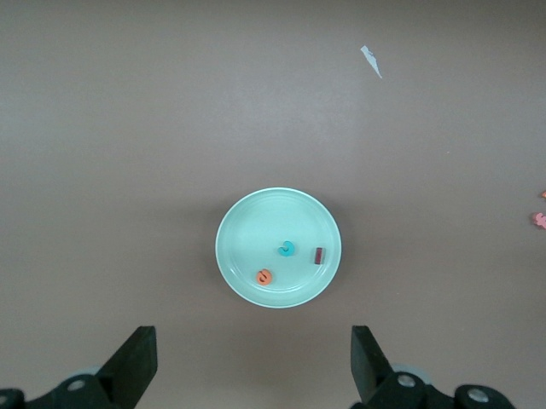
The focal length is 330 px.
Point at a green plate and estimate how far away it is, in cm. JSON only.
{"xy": [274, 216], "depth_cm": 53.3}
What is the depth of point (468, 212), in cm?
53.3
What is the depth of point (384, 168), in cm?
52.3
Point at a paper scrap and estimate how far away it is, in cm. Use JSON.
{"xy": [368, 54], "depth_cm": 49.4}
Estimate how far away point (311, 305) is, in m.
0.56
